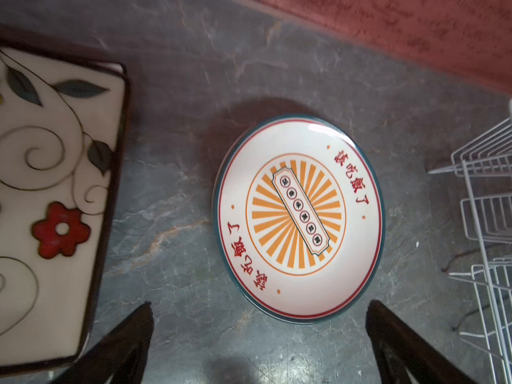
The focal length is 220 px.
> Determine how far the end effector tips are from the square flowered plate at pixel <41, 108>. (Unit: meters)
0.221 metres.
